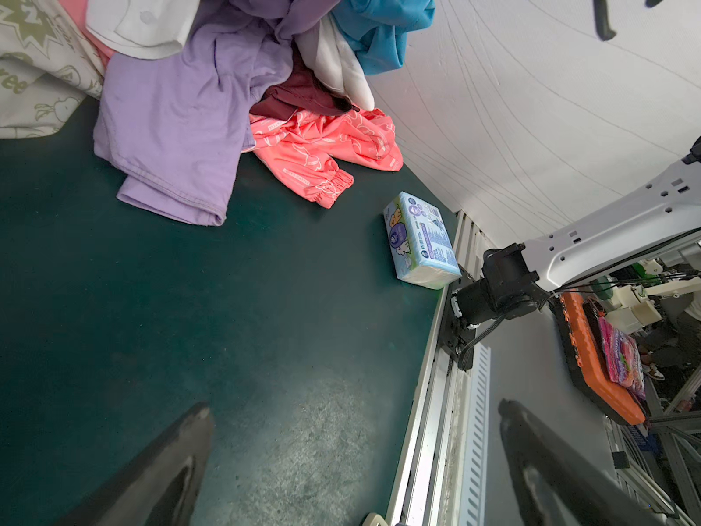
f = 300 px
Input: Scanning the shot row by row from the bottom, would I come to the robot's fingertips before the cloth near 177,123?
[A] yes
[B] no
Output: [A]
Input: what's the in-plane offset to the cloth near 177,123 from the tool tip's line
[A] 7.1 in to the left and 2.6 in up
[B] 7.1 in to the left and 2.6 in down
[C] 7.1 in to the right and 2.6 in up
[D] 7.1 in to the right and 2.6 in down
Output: [A]
